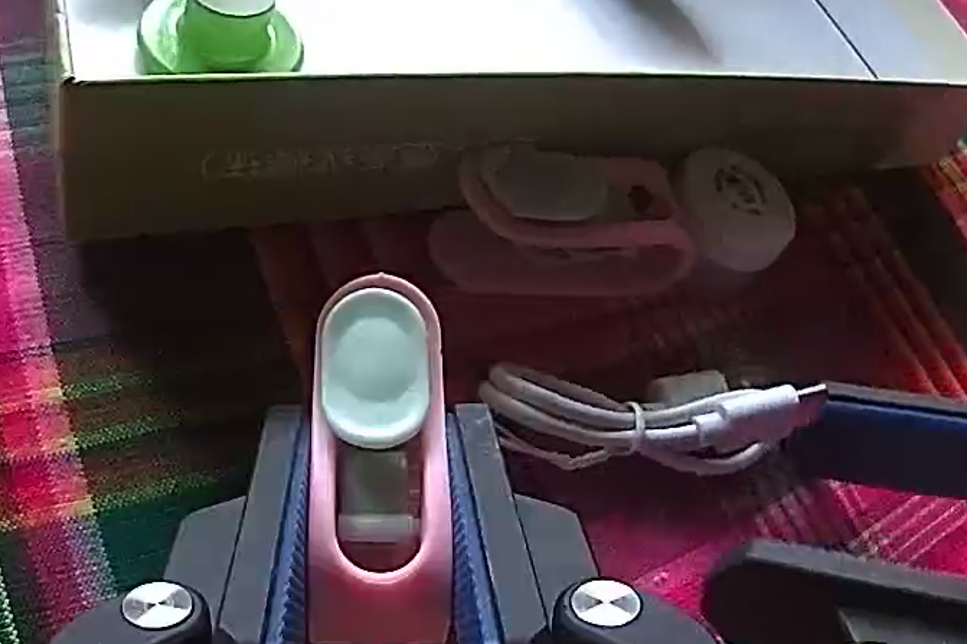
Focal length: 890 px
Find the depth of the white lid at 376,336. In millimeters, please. 118 millimeters
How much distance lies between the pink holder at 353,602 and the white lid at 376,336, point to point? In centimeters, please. 3.6 centimeters
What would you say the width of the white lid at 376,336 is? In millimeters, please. 15 millimeters
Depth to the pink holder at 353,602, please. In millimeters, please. 101 millimeters
